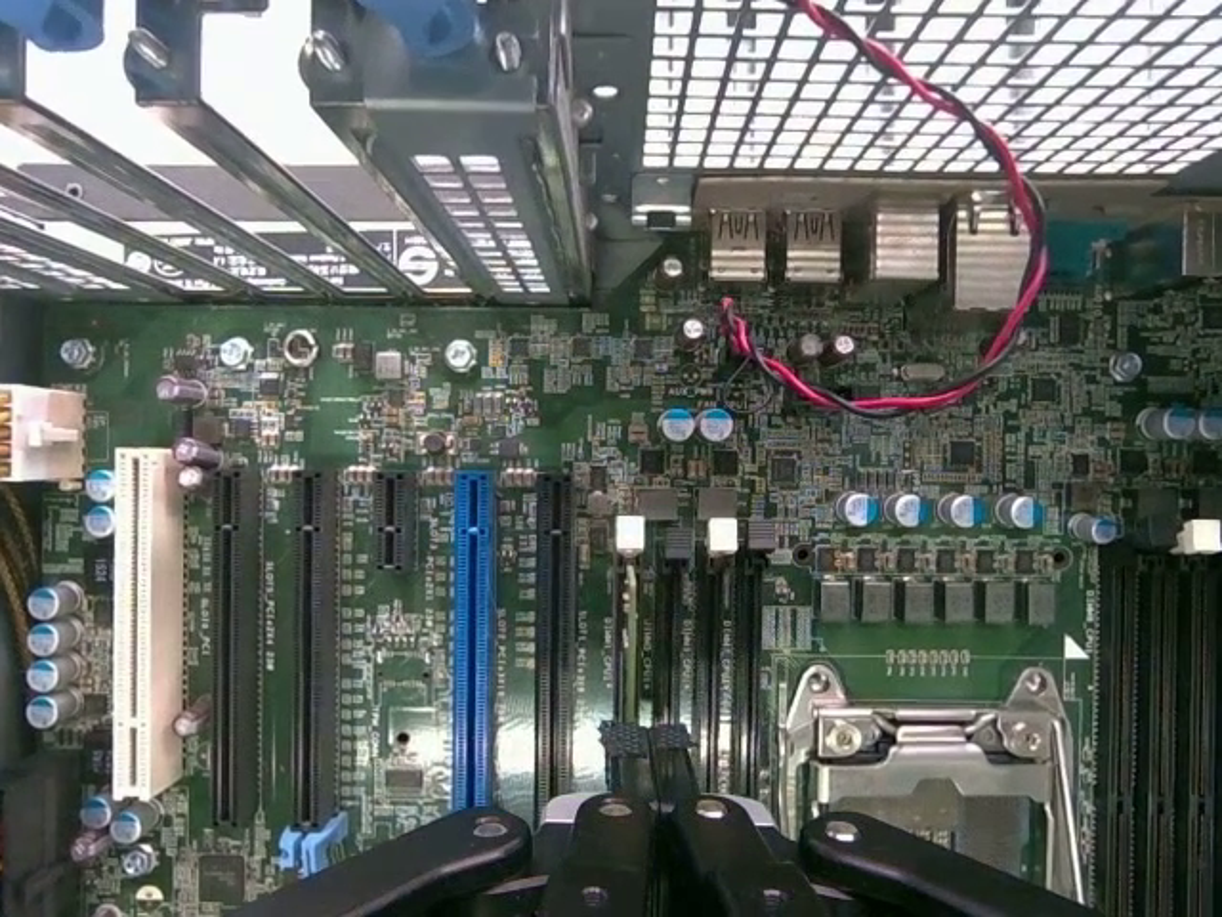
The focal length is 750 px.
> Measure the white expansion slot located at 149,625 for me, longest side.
8.5 centimetres
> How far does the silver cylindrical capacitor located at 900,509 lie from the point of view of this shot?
18.7 centimetres
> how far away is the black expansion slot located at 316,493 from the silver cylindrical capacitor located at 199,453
3.0 centimetres
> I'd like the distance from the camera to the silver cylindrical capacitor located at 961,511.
18.7 centimetres
